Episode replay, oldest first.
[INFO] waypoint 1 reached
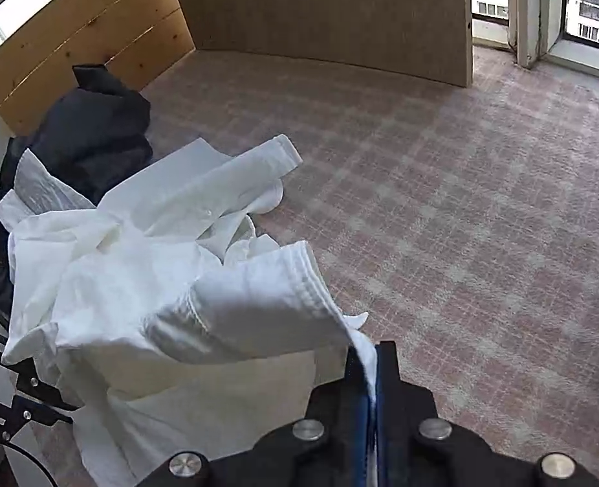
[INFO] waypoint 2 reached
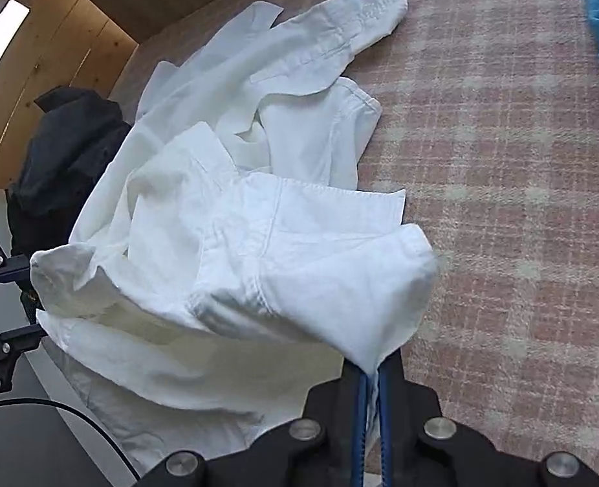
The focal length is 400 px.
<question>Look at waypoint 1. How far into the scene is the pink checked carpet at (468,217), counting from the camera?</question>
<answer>approx. 29 centimetres</answer>
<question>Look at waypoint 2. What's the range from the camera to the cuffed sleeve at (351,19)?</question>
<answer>approx. 30 centimetres</answer>
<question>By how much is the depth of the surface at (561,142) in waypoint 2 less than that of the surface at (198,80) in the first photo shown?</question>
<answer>42 centimetres</answer>
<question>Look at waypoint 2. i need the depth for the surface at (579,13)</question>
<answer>approx. 18 centimetres</answer>
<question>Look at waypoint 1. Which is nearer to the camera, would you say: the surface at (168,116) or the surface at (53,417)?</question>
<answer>the surface at (53,417)</answer>
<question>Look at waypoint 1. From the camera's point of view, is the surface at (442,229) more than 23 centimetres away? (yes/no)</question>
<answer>yes</answer>
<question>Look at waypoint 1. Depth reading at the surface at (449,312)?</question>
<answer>approx. 25 centimetres</answer>
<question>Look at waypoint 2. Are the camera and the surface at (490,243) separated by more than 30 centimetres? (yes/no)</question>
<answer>no</answer>
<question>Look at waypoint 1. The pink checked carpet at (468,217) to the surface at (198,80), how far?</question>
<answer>approx. 49 centimetres</answer>
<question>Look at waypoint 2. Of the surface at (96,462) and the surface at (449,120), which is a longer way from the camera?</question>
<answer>the surface at (96,462)</answer>
